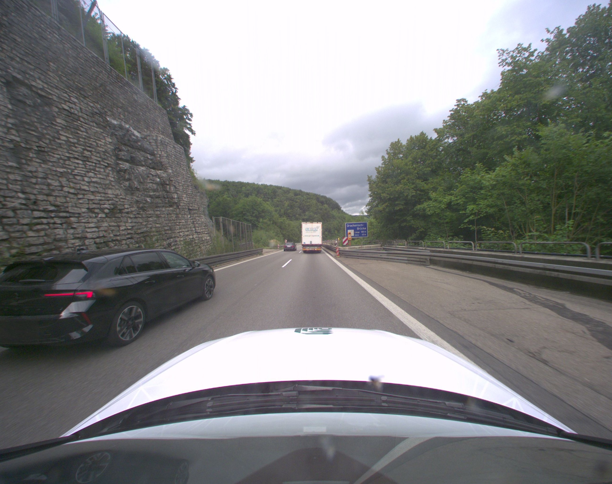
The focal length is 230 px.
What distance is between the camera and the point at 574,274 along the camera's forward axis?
5.35 meters

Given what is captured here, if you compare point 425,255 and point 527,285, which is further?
point 425,255

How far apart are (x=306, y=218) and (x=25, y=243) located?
22974 millimetres

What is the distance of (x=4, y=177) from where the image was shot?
6007mm

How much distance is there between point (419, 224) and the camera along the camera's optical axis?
72.1ft

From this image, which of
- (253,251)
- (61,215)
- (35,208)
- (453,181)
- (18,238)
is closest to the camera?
(18,238)

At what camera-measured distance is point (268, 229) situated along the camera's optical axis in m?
77.1

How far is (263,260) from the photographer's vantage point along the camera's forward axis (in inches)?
741

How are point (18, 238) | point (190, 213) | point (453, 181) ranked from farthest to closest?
1. point (453, 181)
2. point (190, 213)
3. point (18, 238)

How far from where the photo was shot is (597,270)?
490 cm

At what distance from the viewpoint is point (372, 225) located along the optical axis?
37.5 metres

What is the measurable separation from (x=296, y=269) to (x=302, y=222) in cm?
1551

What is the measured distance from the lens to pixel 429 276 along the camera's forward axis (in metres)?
8.86

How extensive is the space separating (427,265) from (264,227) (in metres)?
68.1

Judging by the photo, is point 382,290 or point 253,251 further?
point 253,251

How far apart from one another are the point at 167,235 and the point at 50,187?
544cm

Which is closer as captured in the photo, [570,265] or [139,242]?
[570,265]

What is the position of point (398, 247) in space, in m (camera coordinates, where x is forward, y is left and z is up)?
(17.58, -6.75, -0.50)

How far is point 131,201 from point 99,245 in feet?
9.89

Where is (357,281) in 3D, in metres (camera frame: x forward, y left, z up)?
(8.52, -1.77, -1.48)

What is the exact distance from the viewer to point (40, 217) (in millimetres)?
6675

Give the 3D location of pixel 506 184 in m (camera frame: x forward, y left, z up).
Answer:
(13.11, -11.21, 3.15)

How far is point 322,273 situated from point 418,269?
462cm
